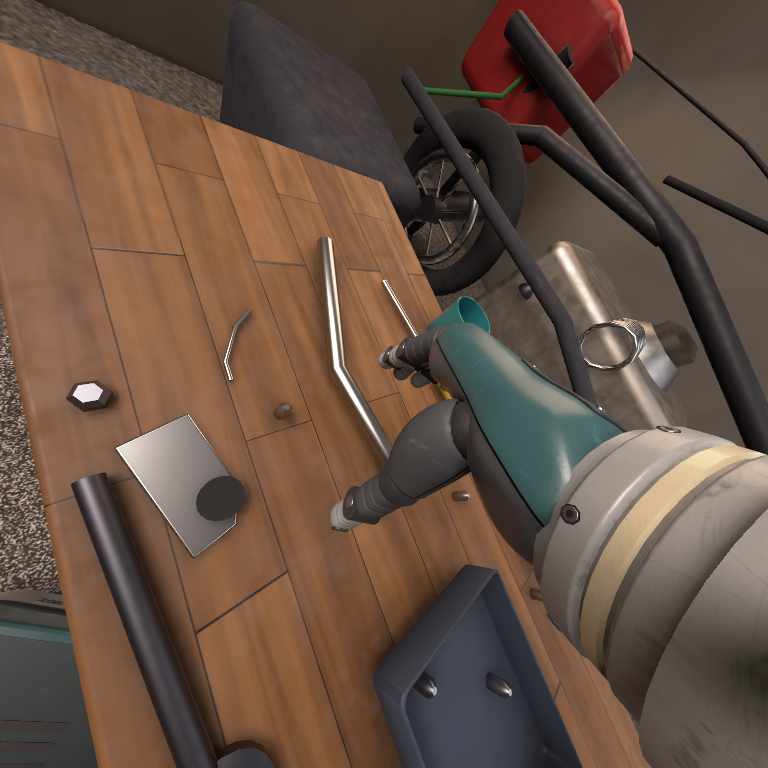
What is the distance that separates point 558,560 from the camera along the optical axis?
0.187 feet

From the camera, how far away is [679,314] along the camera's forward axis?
1.703m

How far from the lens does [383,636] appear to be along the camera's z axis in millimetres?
308

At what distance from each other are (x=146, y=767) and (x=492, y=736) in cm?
34.6

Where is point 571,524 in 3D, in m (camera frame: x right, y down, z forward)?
(0.039, 0.029, 0.056)

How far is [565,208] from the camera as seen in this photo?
2.009m

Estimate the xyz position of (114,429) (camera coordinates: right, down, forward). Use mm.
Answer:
(-240, 40, 242)

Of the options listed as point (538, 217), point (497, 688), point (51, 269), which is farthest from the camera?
point (538, 217)

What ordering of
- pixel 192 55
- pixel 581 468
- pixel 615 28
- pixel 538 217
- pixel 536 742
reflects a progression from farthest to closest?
pixel 538 217 → pixel 192 55 → pixel 615 28 → pixel 536 742 → pixel 581 468

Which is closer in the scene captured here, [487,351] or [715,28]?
[487,351]

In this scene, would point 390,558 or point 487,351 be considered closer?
point 487,351

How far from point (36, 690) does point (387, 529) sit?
0.670 metres

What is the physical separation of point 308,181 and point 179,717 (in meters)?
0.694

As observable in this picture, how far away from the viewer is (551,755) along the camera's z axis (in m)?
0.338

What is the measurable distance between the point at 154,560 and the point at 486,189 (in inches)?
54.40

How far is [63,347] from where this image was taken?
0.241 meters

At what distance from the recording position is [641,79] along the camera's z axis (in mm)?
1622

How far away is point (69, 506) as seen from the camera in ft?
0.695

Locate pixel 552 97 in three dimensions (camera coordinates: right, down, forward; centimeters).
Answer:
(73.7, -125.4, 118.8)

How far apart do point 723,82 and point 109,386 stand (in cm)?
283.0

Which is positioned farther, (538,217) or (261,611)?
(538,217)

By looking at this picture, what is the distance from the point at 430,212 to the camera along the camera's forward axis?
140.0 centimetres

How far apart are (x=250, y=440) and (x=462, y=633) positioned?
35.1 cm
